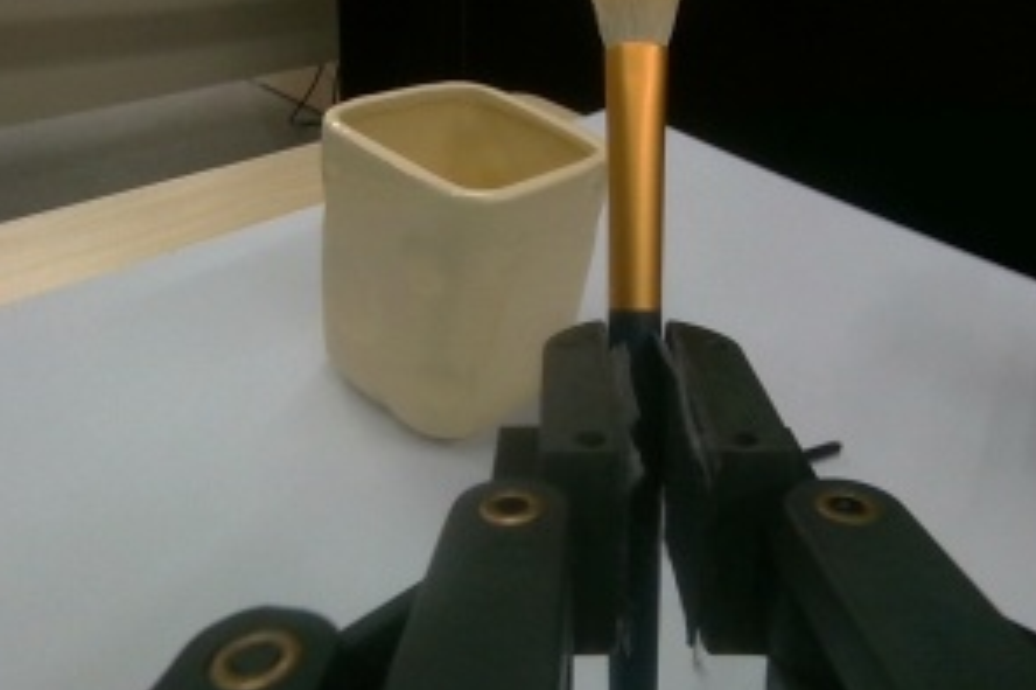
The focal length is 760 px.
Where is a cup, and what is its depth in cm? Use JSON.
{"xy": [456, 250], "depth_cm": 24.0}
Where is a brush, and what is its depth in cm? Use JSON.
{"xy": [631, 166], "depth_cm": 8.8}
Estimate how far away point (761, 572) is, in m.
0.076
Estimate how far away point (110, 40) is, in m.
1.343
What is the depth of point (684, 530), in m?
0.083
